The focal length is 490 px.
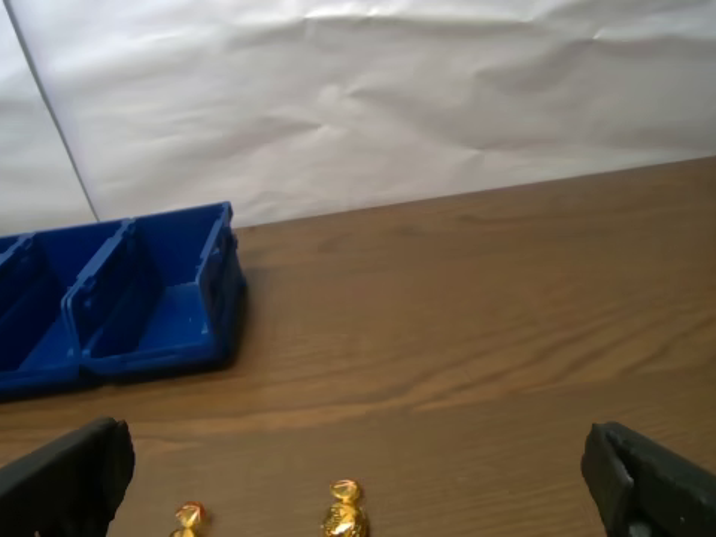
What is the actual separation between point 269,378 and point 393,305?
0.414 feet

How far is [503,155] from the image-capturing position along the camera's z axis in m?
0.60

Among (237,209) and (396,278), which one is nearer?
(396,278)

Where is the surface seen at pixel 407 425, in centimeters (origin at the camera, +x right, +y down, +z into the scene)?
(3.2, 10.1, 31.1)

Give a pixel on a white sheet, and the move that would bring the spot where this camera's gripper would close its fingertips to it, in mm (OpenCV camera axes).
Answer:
[381,90], offset (25, -230, 447)

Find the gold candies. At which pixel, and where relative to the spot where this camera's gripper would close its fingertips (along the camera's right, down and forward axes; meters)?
(342, 512), offset (-0.010, 0.098, 0.159)

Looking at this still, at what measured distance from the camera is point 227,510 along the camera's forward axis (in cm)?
27.6

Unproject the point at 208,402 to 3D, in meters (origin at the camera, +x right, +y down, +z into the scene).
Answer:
(-0.109, 0.097, 0.355)

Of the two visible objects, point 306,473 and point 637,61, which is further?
point 637,61

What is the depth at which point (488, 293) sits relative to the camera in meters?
0.43

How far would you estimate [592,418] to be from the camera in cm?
29.6

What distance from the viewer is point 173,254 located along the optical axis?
48.9 centimetres

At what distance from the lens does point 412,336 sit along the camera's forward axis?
1.278 feet

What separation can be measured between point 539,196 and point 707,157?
24.0cm

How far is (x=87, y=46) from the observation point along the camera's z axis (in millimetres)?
505

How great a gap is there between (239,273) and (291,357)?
0.12m

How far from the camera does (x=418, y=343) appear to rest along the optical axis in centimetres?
38.1

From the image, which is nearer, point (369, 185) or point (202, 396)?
point (202, 396)

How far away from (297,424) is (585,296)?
0.26m
